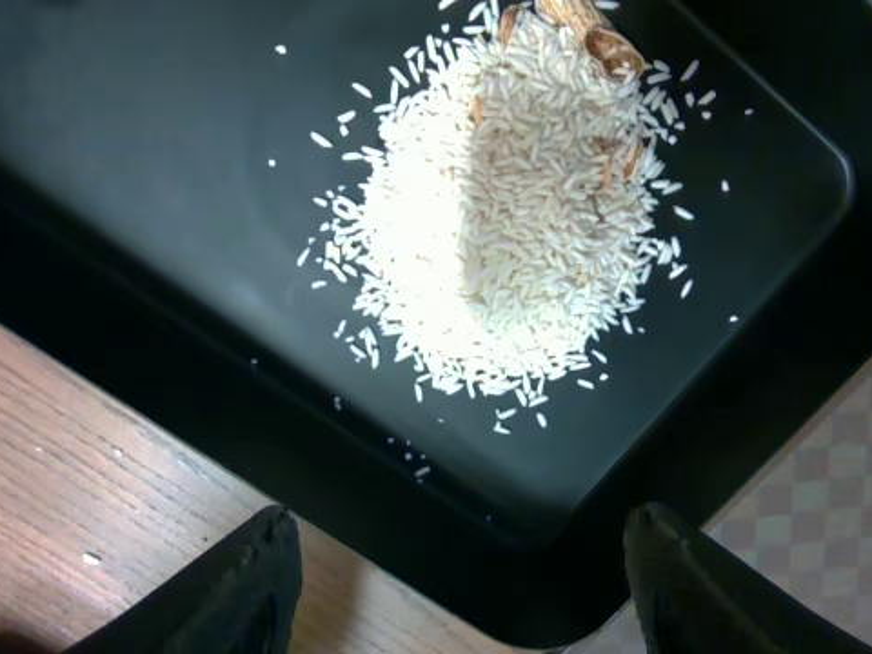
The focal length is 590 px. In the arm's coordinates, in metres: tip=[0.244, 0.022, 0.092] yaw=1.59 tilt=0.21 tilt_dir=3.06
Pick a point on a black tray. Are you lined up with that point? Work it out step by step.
Black tray: pixel (113, 109)
Spot straight below the gripper: (449, 356)
Gap right in the picture ~ -0.102 m
Gap up in the picture ~ 0.076 m
Picture right, in the arm's axes = (cos(yaw), sin(yaw)) = (cos(1.59), sin(1.59)) = (-0.019, 1.000)
Picture up, in the arm's axes = (-sin(yaw), cos(yaw)) = (-1.000, -0.019)
Move = gap right * picture right + gap up * picture up = -0.102 * (-0.019, 1.000) + 0.076 * (-1.000, -0.019) = (-0.074, -0.103) m
Target = tip + move = (0.244, 0.022) + (-0.074, -0.103) = (0.170, -0.081) m
Distance to move = sqrt((-0.074)**2 + (-0.103)**2) = 0.127 m
Lined up (within 0.02 m)? 0.127 >= 0.02, so no
